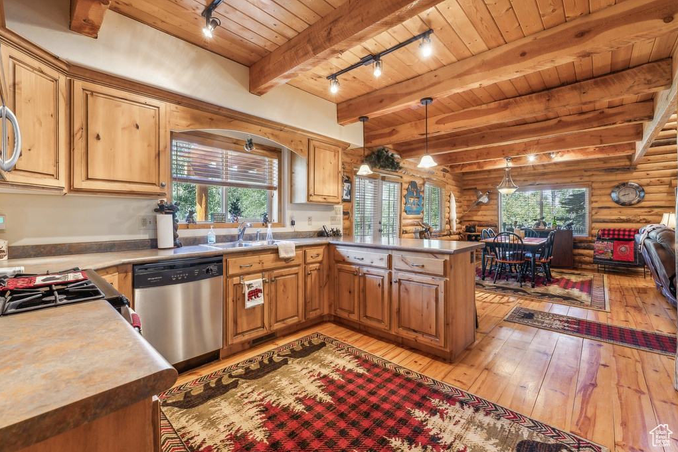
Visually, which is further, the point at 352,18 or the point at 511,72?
the point at 511,72

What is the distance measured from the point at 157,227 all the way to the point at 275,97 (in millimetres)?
1775

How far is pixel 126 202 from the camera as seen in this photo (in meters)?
2.49

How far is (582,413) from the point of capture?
1876 mm

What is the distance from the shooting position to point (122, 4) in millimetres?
2162

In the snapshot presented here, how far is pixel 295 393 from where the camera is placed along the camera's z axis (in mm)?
2080

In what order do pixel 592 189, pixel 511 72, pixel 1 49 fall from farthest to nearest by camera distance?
pixel 592 189
pixel 511 72
pixel 1 49

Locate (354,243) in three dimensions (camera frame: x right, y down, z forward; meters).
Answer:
(0.16, 0.18, 3.14)

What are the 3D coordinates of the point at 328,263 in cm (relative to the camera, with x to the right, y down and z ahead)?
(-12, 41, 342)

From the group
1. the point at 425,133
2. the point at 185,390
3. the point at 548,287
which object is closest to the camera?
the point at 185,390

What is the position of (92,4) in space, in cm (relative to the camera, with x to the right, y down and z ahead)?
(-150, -135, 186)

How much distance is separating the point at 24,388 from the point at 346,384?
1965mm

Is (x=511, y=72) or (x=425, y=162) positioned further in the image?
(x=425, y=162)

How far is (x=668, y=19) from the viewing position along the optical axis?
197 centimetres

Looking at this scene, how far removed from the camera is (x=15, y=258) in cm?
202

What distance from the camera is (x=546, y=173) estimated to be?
728cm

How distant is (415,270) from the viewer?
2683mm

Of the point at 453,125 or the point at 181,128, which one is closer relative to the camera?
the point at 181,128

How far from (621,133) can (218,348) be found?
6.19 m

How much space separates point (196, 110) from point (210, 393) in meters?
2.31

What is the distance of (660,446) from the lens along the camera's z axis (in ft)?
5.28

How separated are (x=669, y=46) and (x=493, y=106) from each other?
1.47 meters

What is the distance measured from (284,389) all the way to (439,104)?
140 inches
